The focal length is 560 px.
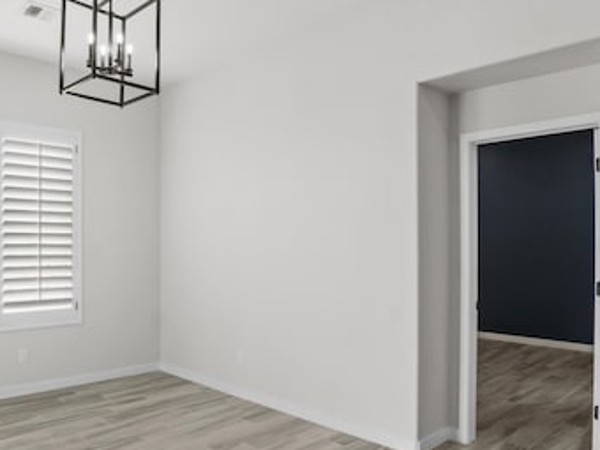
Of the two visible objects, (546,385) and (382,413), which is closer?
(382,413)

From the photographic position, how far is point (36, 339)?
489 cm

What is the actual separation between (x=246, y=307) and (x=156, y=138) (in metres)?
2.21

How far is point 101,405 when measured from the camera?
4.57 m

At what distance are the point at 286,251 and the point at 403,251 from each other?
1.14 m

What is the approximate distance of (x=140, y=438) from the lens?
3825 millimetres

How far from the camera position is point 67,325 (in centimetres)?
513

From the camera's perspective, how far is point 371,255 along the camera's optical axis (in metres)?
4.02

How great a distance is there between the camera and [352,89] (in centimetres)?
418

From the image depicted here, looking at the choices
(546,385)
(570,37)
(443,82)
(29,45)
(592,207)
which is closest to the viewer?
(570,37)

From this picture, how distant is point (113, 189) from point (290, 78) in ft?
7.21

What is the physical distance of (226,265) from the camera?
5205mm

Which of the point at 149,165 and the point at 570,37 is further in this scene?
the point at 149,165

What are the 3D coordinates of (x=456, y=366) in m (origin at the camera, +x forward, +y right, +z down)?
(4.05, 1.10, 1.02)

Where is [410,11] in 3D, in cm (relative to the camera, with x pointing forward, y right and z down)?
(387, 71, -140)

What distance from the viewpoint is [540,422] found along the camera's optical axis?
441 cm

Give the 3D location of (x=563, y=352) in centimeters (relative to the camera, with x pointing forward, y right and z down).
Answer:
(719, 325, 160)

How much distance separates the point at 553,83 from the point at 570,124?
0.93 ft

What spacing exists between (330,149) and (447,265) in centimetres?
121

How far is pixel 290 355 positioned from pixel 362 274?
102cm

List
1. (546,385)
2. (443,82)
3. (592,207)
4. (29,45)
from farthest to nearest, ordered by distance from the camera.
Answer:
(592,207)
(546,385)
(29,45)
(443,82)

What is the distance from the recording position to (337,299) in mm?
4236
